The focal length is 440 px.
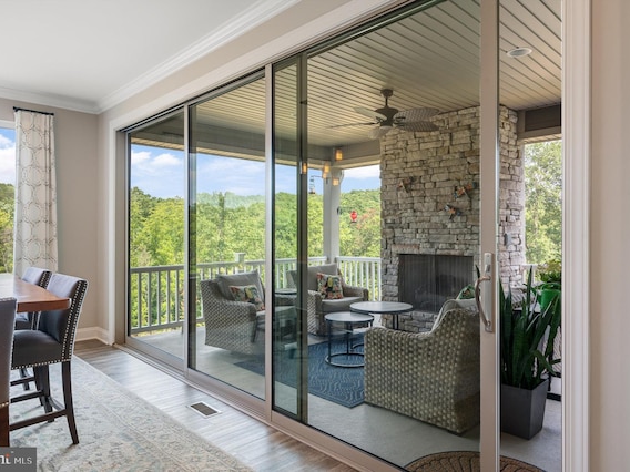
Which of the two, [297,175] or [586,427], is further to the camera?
[297,175]

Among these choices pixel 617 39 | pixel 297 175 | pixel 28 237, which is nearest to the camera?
pixel 617 39

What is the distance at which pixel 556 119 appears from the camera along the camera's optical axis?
5.53ft

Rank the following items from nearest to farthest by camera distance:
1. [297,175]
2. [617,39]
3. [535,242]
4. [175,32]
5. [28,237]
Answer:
[617,39] < [535,242] < [297,175] < [175,32] < [28,237]

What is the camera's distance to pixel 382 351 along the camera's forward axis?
229 centimetres

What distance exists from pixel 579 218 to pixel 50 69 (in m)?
4.62

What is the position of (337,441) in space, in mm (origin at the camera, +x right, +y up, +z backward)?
(129, -1170, -2522)

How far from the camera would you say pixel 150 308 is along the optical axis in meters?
4.92

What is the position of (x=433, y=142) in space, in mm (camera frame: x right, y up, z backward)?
(544, 432, -2043)

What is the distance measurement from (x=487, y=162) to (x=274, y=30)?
180 centimetres

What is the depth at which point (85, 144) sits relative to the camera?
17.6ft

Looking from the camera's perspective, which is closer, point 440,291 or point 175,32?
point 440,291

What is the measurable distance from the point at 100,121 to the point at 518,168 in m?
5.11

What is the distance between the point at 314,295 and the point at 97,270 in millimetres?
3785

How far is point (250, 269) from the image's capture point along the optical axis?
328cm

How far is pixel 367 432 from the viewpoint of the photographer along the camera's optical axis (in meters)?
2.38

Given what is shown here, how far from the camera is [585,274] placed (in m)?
1.56

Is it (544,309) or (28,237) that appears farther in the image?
(28,237)

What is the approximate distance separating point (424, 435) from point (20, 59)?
448 cm

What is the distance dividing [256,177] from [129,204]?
2507 mm

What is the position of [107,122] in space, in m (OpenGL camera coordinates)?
(-2.46, 1.34, -5.24)

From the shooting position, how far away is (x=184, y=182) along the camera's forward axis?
401 centimetres

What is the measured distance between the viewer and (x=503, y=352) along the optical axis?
191 centimetres
